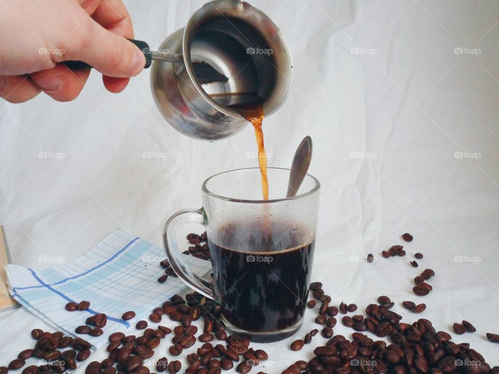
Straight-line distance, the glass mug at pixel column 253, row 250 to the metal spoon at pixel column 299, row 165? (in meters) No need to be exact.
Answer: 0.08 meters
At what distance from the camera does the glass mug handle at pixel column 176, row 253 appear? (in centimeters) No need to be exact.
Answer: 54 centimeters
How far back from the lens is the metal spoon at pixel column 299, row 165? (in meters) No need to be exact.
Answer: 0.55 meters
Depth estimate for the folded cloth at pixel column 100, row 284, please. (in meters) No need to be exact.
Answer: 0.61 meters
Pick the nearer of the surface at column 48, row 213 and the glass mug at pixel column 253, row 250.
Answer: the glass mug at pixel column 253, row 250
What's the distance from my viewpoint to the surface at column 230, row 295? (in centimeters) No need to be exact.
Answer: 52 centimeters
